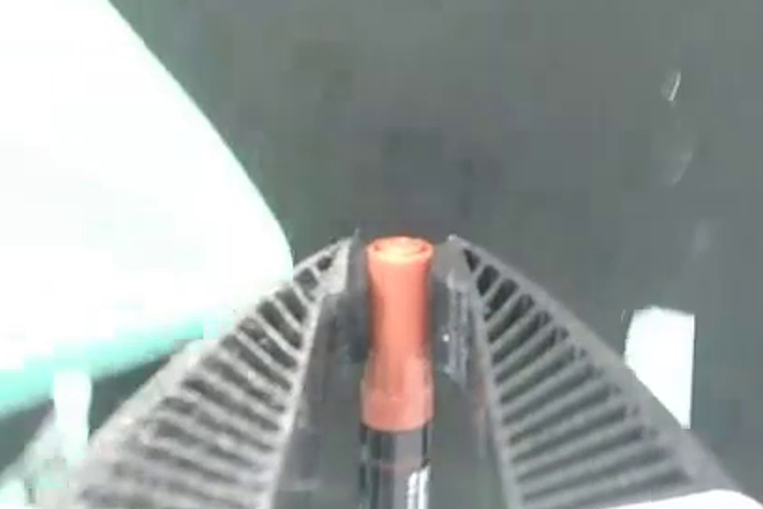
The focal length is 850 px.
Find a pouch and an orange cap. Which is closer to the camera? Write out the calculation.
Pouch: pixel (45, 181), depth ≈ 26.5 cm
Orange cap: pixel (394, 338), depth ≈ 13.5 cm
Depths: 13.5 < 26.5
Closer to the camera: orange cap
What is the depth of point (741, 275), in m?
0.302
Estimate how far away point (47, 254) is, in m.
0.258
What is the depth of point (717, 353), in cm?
28.9
